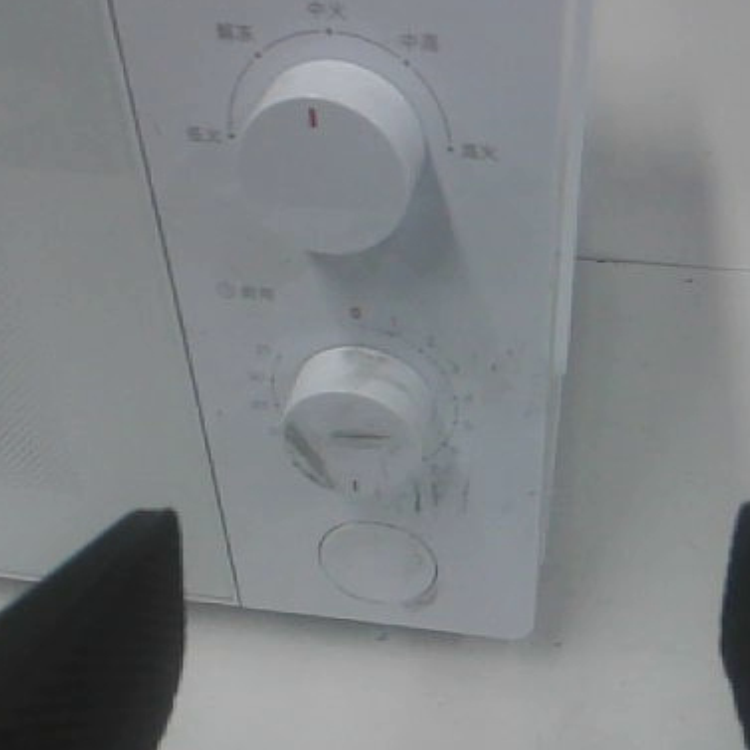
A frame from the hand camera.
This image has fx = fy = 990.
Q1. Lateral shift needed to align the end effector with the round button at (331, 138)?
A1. From here, 2.2 centimeters left.

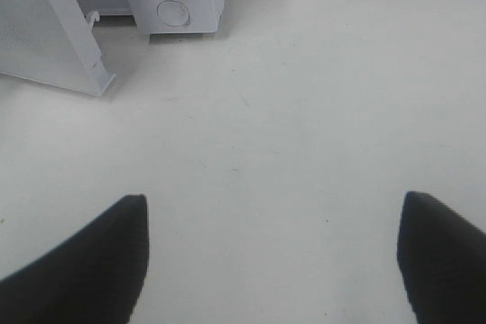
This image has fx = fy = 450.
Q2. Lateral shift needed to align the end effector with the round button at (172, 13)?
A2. From here, 10.4 centimeters left.

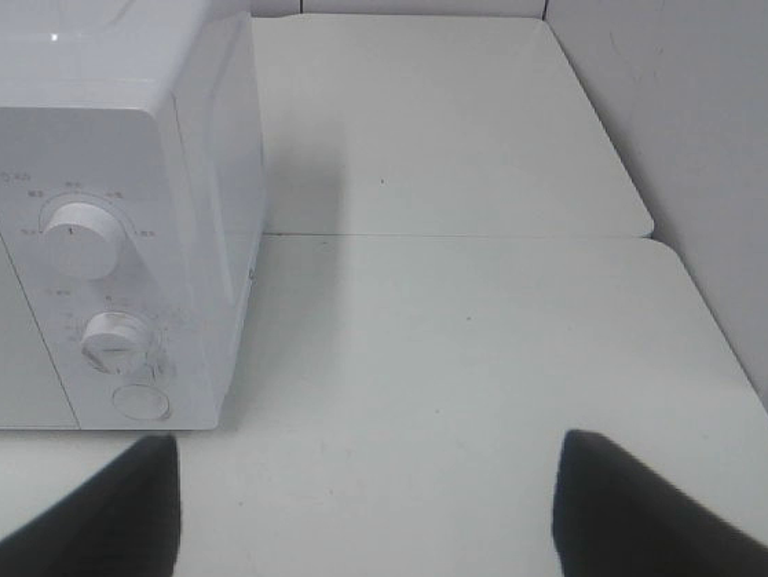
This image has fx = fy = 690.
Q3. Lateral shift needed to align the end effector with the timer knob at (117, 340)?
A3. From here, 13.4 centimeters left.

